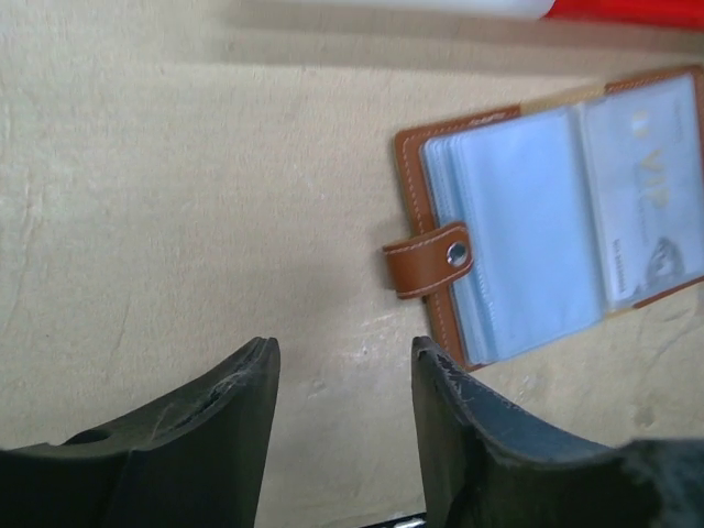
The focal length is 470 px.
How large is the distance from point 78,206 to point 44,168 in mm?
15

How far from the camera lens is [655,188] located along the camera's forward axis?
0.206m

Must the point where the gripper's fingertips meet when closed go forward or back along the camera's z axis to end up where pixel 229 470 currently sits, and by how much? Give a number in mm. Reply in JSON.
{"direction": "back", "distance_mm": 51}

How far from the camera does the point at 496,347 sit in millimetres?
191

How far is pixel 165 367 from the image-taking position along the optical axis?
169mm

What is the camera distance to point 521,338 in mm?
195

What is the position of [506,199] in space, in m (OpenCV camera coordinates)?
(0.062, -0.026, 0.186)

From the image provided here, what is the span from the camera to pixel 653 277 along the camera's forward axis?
0.213 meters

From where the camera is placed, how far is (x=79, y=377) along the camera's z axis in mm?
162

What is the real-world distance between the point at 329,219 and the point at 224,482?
0.347 ft

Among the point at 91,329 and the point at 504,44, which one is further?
the point at 504,44

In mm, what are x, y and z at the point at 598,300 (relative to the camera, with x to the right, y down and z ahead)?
(110, 16, 205)

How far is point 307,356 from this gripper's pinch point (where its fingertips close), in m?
0.039

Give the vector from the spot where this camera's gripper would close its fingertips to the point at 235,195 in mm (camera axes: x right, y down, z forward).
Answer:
(-38, -51, 21)

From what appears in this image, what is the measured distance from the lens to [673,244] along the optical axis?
213 millimetres

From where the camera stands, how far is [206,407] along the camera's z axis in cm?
8.8

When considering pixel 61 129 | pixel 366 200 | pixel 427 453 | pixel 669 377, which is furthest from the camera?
pixel 669 377

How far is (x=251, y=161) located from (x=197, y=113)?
2.3 cm

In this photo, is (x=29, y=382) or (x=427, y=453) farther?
(x=29, y=382)

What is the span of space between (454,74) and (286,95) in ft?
0.223

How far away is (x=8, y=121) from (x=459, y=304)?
16.5 cm

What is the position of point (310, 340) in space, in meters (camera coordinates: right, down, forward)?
(-0.016, 0.029, 0.183)

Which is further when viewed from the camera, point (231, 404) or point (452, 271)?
point (452, 271)

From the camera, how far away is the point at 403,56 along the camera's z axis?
180 mm

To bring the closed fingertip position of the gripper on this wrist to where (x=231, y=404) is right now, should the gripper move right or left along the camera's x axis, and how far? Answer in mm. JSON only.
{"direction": "left", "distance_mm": 22}

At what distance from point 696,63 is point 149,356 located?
0.274m

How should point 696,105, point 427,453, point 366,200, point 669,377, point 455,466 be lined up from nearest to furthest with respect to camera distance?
point 455,466
point 427,453
point 366,200
point 696,105
point 669,377
